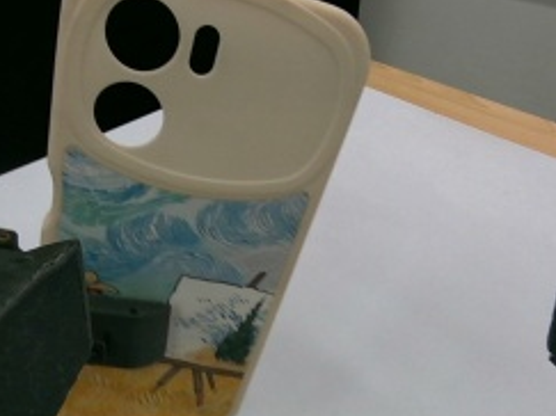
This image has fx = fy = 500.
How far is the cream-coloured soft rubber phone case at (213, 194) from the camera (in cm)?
14.4
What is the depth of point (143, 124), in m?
0.486
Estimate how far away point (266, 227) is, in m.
0.155
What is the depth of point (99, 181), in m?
0.138
